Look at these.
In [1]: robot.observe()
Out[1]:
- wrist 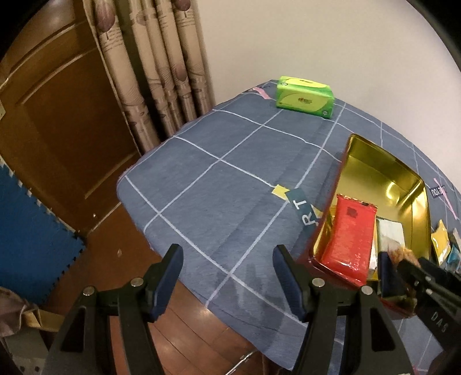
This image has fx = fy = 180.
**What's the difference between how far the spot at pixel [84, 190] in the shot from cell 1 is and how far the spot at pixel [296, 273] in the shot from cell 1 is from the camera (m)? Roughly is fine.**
0.61

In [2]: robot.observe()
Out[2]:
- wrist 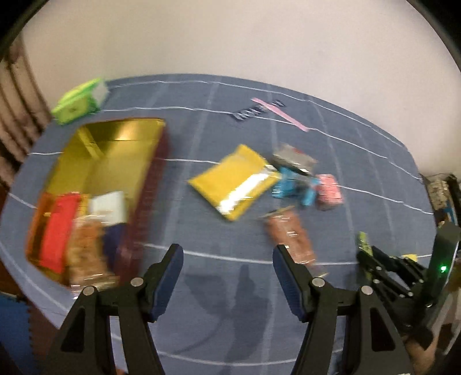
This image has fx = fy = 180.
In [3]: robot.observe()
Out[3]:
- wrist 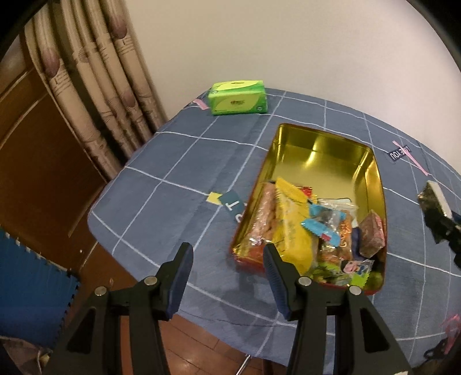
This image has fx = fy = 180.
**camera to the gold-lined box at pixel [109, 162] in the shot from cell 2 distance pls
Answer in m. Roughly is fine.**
0.23

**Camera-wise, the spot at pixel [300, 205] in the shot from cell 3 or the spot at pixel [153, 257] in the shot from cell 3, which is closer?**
spot at pixel [300, 205] in the shot from cell 3

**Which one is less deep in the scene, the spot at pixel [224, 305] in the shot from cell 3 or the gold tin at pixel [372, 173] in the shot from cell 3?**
spot at pixel [224, 305] in the shot from cell 3

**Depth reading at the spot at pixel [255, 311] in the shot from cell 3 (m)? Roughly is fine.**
0.17

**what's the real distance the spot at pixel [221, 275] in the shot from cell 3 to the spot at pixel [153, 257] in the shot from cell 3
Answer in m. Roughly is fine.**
0.10

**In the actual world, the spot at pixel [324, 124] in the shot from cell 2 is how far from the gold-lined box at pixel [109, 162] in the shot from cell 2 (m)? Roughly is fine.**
0.42

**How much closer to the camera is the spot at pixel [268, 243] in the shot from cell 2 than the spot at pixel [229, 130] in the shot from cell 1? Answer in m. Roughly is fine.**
0.12

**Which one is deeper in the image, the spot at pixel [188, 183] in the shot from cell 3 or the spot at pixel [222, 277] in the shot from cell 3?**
spot at pixel [188, 183] in the shot from cell 3

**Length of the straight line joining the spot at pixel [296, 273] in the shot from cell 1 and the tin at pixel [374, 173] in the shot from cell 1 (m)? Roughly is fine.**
0.28

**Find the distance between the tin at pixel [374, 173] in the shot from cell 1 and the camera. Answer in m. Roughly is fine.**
0.23

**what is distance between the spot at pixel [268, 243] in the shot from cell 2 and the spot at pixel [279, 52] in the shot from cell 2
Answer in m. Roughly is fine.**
0.42

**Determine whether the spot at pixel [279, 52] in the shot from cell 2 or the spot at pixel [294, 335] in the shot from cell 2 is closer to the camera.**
spot at pixel [294, 335] in the shot from cell 2

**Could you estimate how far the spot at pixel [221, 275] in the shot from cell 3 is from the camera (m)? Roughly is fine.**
0.20

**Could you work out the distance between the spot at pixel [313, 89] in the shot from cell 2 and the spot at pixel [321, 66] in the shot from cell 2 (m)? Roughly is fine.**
0.07

